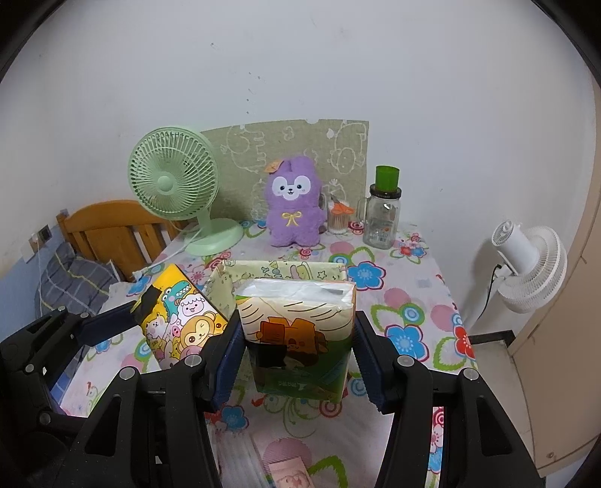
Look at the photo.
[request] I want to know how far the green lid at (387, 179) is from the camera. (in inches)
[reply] I'd say 17.1 inches.
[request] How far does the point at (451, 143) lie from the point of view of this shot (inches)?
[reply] It's about 18.2 inches away.
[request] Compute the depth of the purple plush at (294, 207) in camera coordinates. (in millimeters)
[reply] The depth is 513 millimeters.
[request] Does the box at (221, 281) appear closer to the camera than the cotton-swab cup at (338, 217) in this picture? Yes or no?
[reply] Yes.
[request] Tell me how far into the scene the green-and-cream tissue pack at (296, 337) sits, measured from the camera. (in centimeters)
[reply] It's about 9.7 centimeters away.
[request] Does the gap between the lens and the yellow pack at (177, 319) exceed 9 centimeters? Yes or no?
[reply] Yes.
